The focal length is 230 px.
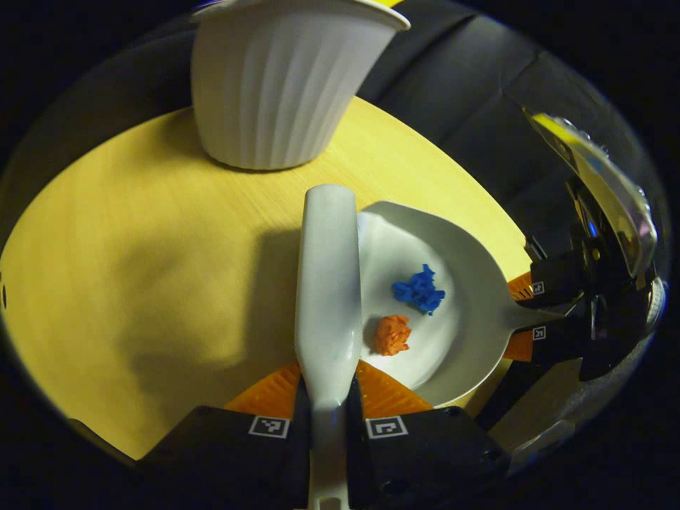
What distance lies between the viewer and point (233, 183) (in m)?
0.20

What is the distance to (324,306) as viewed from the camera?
0.11m

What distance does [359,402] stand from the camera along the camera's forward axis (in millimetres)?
85

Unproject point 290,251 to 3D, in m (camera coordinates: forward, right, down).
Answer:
(0.193, -0.043, -0.003)

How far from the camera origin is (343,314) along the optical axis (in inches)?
4.29

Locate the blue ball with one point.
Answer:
(419,289)

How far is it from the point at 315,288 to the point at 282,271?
0.08 meters

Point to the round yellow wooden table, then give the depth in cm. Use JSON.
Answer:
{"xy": [156, 283], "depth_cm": 14.3}

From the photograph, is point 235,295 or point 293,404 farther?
point 235,295

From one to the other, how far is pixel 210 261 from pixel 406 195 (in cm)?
23.8

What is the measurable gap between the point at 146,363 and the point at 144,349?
14mm

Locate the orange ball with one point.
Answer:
[393, 334]

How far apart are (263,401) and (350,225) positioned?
0.12 m

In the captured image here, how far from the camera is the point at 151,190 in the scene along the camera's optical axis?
0.538ft

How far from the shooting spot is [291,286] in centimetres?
18.2

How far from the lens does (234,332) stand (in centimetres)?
15.4

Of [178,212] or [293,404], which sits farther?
[178,212]

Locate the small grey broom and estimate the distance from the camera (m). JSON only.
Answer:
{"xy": [327, 283], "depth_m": 0.113}

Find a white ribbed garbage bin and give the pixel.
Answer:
(283, 78)

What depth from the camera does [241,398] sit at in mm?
82

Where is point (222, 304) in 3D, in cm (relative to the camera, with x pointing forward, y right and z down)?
(15.9, -9.3, 4.4)

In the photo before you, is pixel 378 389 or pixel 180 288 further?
pixel 180 288

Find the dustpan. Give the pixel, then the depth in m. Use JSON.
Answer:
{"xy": [474, 312], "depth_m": 0.193}
